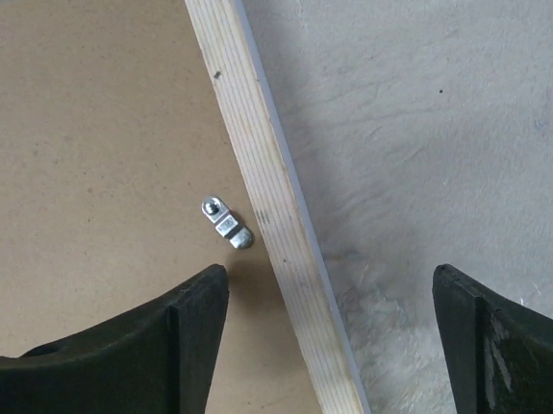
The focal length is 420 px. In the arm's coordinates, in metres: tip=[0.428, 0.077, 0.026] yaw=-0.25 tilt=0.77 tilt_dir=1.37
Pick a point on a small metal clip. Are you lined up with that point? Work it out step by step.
Small metal clip: pixel (232, 229)
Spot straight below the gripper: (332, 265)
Error right in the image ≈ -0.038 m
Error up in the image ≈ 0.015 m
Image right, in the arm's axes = (cos(yaw), sin(yaw)) = (cos(-0.25), sin(-0.25)) = (0.969, -0.247)
Image up, in the arm's axes = (-sin(yaw), cos(yaw)) = (0.247, 0.969)
Move = error right · image right + error up · image up = -0.038 · (0.969, -0.247) + 0.015 · (0.247, 0.969) = (-0.033, 0.024) m
New position = tip + move = (0.428, 0.077) + (-0.033, 0.024) = (0.395, 0.101) m
Distance to move = √((-0.033)² + 0.024²) = 0.041 m
Lined up (within 0.02 m)? 0.041 ≥ 0.02, so no
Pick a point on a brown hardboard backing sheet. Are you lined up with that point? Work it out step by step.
Brown hardboard backing sheet: pixel (76, 156)
Spot straight below the gripper: (332, 265)
Error right in the image ≈ -0.097 m
Error up in the image ≈ 0.042 m
Image right, in the arm's axes = (cos(yaw), sin(yaw)) = (cos(-0.25), sin(-0.25)) = (0.969, -0.247)
Image up, in the arm's axes = (-sin(yaw), cos(yaw)) = (0.247, 0.969)
Move = error right · image right + error up · image up = -0.097 · (0.969, -0.247) + 0.042 · (0.247, 0.969) = (-0.084, 0.065) m
New position = tip + move = (0.428, 0.077) + (-0.084, 0.065) = (0.344, 0.142) m
Distance to move = √((-0.084)² + 0.065²) = 0.106 m
Lined up (within 0.02 m)? 0.106 ≥ 0.02, so no
